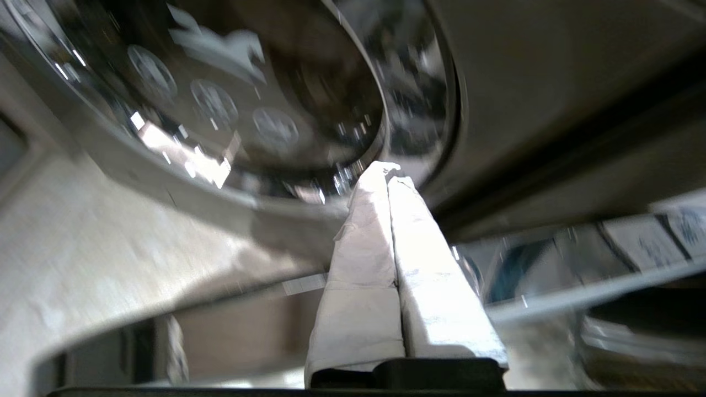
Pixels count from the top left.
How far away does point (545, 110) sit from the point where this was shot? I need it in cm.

It's 33.5 centimeters away.

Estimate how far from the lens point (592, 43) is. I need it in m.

Maybe 0.263 meters.

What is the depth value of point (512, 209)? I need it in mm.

Somewhere near 490 millimeters.

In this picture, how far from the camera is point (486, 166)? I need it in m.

Approximately 0.439 meters.

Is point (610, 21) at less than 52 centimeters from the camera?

Yes

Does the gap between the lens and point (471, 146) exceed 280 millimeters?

Yes

